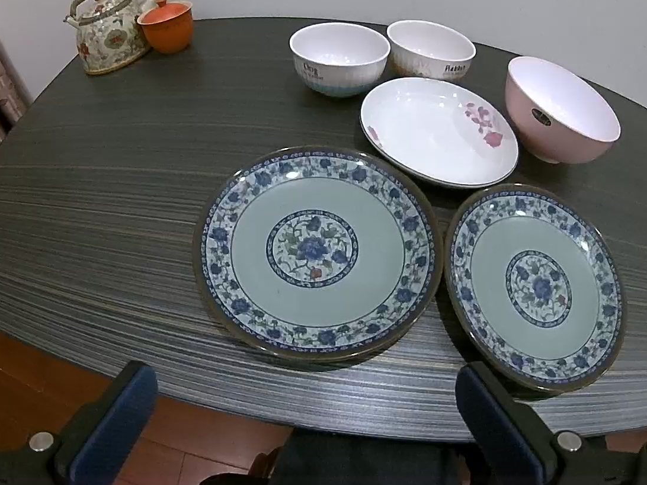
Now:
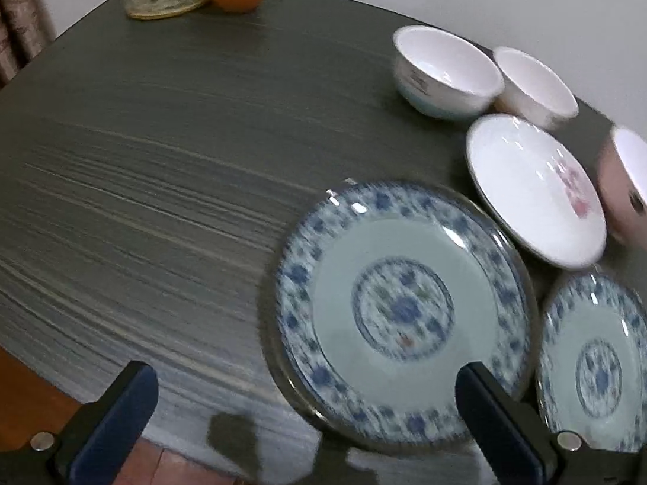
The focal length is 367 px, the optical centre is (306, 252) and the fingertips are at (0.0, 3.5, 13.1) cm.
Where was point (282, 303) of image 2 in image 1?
[206, 256]
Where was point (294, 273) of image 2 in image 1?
[216, 234]
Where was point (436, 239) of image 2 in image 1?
[337, 189]
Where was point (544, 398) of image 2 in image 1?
[463, 306]
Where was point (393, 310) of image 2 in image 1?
[301, 250]
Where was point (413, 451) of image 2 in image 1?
[325, 358]
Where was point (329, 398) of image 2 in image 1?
[247, 321]
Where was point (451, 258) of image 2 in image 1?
[352, 202]
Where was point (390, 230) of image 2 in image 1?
[295, 190]
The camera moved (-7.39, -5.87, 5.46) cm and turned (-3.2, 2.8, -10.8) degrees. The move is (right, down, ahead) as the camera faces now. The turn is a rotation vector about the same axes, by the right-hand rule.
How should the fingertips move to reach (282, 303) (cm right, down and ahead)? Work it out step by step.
Match in image 1: (206, 256)
Lens distortion: small
With the camera's turn undone = (206, 256) rotated by (3.2, -2.8, 10.8) degrees = (189, 215)
Shift in x = 189 − 282 = -93 px
Pixels from centre = 189 − 306 = -117 px
Depth = (focal length × move right − pixels from centre × move ahead) ÷ shift = (367 × (-7.39) − (-117) × 5.46) ÷ (-93) = (-2712.13 − (-638.82)) ÷ (-93) = -2073.31 ÷ (-93) = 22.3 cm
Right of the camera = (x − centre x) × depth ÷ focal length = (282 − 306) × 22.3 ÷ 367 = -1.5 cm
Down from the camera = (y − centre y) × depth ÷ focal length = (303 − 252) × 22.3 ÷ 367 = 3.1 cm
From the fingertips = (right, down, depth) − fingertips = (-1.5, 3.1, 22.3) − (0.0, 3.5, 13.1) = (-1.5, -0.4, 9.2) cm
Would the fingertips close on that exact spot? no
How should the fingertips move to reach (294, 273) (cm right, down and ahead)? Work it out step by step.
Match in image 1: (216, 234)
Lens distortion: small
With the camera's turn undone = (216, 234) rotated by (3.2, -2.8, 10.8) degrees = (203, 195)
Shift in x = 203 − 294 = -91 px
Pixels from centre = 203 − 306 = -103 px
Depth = (focal length × move right − pixels from centre × move ahead) ÷ shift = (367 × (-7.39) − (-103) × 5.46) ÷ (-91) = (-2712.13 − (-562.38)) ÷ (-91) = -2149.75 ÷ (-91) = 23.6 cm
Right of the camera = (x − centre x) × depth ÷ focal length = (294 − 306) × 23.6 ÷ 367 = -0.8 cm
Down from the camera = (y − centre y) × depth ÷ focal length = (273 − 252) × 23.6 ÷ 367 = 1.4 cm
From the fingertips = (right, down, depth) − fingertips = (-0.8, 1.4, 23.6) − (0.0, 3.5, 13.1) = (-0.8, -2.1, 10.5) cm
Would the fingertips close on that exact spot? no
